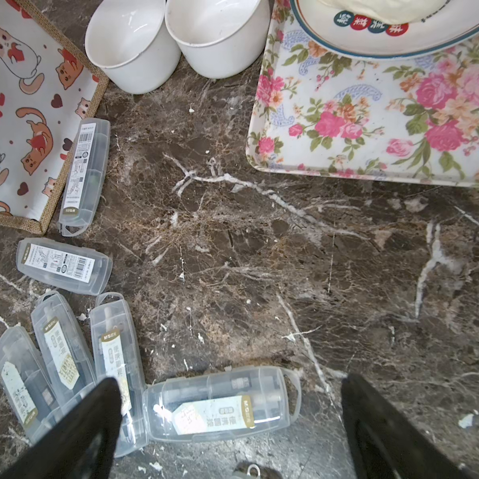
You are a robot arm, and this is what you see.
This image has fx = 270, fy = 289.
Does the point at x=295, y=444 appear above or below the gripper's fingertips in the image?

Below.

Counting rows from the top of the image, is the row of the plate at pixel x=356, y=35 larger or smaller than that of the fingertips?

Smaller.

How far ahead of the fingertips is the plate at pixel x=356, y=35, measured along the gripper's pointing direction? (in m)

0.243 meters.

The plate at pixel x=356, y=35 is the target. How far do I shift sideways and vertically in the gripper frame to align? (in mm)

Right: 115 millimeters, up: 133 millimeters.

